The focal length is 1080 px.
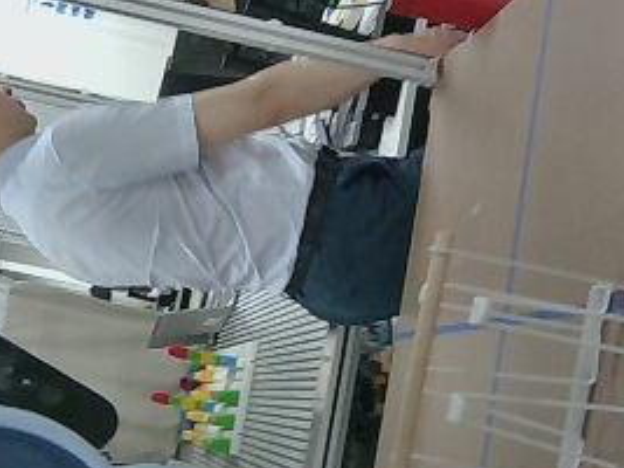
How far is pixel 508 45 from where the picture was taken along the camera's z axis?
1.151 metres

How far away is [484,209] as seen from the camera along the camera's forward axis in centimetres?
111.0

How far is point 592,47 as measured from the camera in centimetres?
95.7

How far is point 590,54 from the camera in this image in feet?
3.152

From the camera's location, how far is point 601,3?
3.151 feet

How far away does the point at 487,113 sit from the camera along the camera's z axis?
1.166 metres

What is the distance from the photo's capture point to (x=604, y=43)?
0.936m

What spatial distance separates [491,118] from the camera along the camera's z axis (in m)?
1.146
